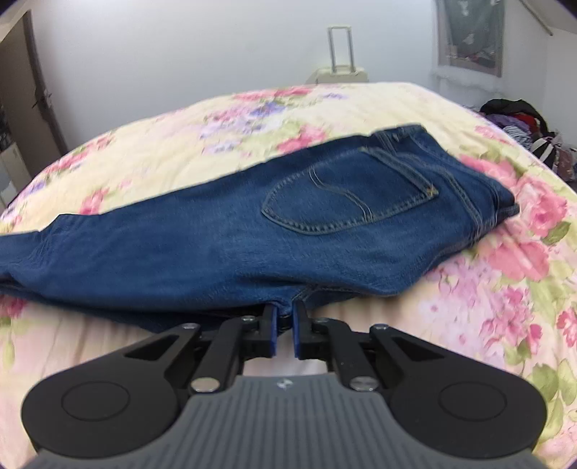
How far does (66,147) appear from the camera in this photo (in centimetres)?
164.0

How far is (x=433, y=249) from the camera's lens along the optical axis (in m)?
0.19

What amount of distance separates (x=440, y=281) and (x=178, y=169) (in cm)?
45.4

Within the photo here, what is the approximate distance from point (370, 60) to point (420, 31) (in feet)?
1.78

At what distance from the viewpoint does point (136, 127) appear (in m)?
0.83

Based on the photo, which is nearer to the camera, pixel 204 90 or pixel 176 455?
pixel 176 455

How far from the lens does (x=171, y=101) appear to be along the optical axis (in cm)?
172.7

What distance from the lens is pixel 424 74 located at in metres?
1.65

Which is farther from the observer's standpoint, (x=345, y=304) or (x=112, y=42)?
(x=112, y=42)

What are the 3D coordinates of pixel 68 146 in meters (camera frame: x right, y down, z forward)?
(-2.054, -0.901, 1.797)

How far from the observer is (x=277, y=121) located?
1.869ft

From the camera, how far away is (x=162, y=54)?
1.47 meters

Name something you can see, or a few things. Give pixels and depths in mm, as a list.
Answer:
- pale suitcase (340, 69): 1566 mm
- floral bedspread (252, 119): 608 mm

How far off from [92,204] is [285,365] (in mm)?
489

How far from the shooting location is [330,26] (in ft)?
4.38

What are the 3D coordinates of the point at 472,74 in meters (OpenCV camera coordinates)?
(1.629, -1.468, 1.585)

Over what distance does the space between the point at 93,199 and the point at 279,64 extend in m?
1.70

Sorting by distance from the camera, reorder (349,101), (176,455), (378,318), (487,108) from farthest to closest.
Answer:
(487,108), (349,101), (378,318), (176,455)
